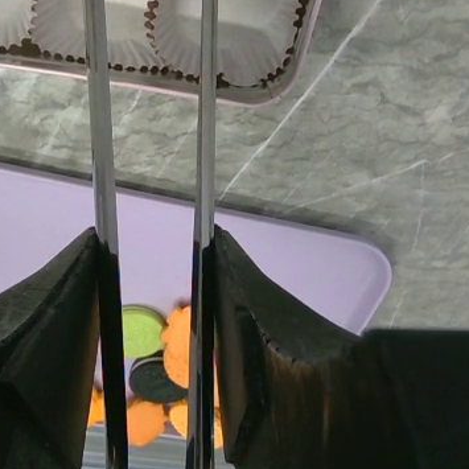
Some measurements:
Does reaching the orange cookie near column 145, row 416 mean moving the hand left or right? left
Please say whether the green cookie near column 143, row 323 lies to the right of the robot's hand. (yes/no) no
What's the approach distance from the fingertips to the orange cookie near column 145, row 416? 1.1 inches
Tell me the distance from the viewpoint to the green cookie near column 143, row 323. 13.8 inches
